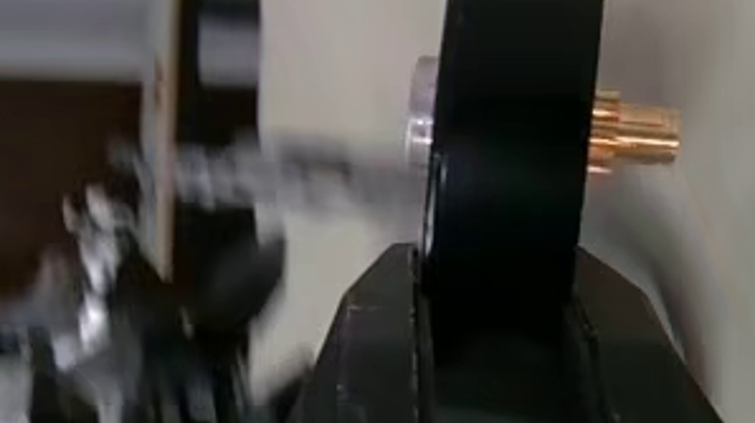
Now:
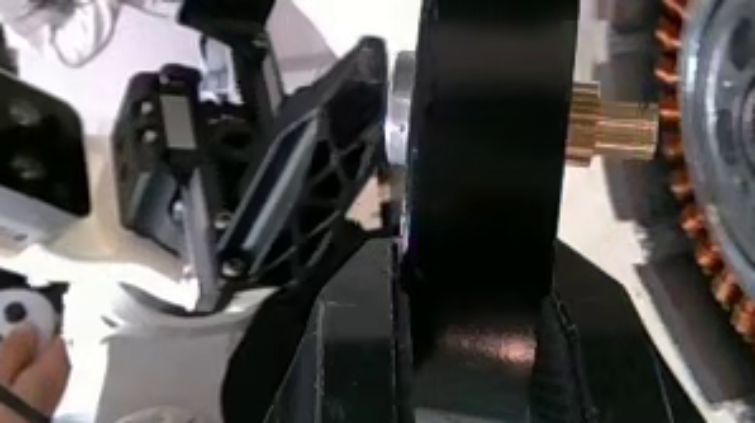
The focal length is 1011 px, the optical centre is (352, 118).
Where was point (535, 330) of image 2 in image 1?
on the gripper
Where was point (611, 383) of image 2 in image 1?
on the gripper
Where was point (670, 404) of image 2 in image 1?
on the gripper
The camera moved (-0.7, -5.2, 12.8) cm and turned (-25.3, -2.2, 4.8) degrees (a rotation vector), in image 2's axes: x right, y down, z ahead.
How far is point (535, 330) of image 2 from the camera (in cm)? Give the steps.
In image 1: it moves with the camera, so can't triangulate
Depth by eye ≈ 8.8 cm
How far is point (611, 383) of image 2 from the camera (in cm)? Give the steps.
In image 1: it moves with the camera, so can't triangulate
Depth by eye ≈ 7.5 cm
